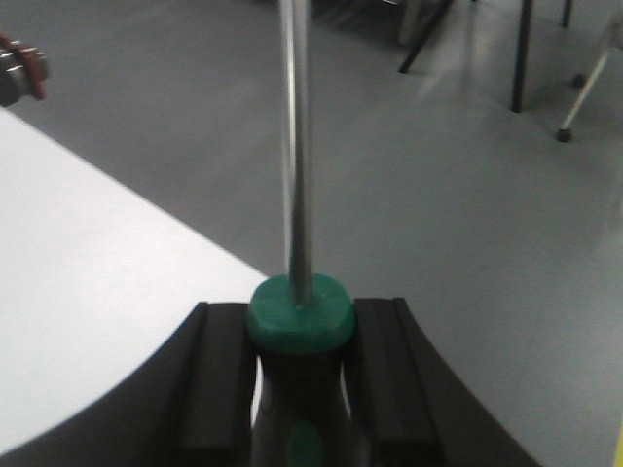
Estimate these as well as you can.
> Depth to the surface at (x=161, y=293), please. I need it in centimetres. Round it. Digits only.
55
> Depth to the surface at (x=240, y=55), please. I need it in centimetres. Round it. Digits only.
237
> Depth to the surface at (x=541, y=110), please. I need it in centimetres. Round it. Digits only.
213
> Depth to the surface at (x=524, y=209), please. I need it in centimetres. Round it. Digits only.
171
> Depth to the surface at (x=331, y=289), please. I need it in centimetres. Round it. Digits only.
10
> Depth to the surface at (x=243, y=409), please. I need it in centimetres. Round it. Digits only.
8
